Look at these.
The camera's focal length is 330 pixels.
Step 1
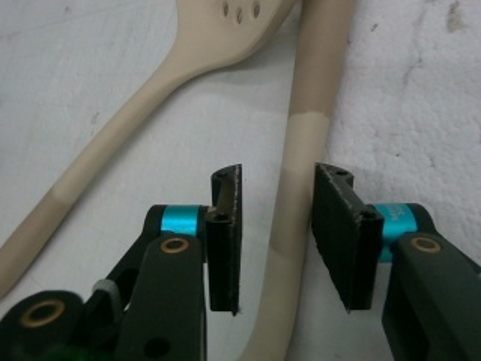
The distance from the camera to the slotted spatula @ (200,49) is 15.4 cm.
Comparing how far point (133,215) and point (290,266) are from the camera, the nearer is point (290,266).
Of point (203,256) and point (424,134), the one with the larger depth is point (424,134).
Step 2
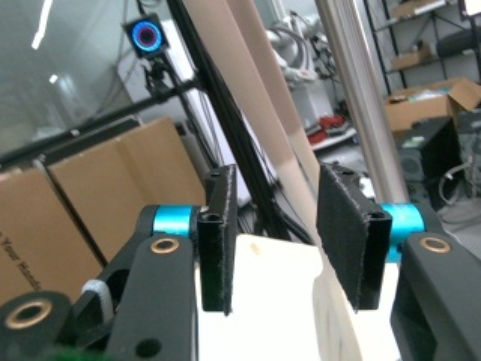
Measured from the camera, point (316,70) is 299.1 cm away.
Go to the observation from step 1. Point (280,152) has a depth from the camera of 12.7 cm.
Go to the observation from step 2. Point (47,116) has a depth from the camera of 243.1 cm.
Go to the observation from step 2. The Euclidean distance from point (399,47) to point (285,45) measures 102.0 cm.
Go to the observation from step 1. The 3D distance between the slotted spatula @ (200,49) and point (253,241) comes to 9.3 cm.
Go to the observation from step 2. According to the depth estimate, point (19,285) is 162.1 cm from the camera.
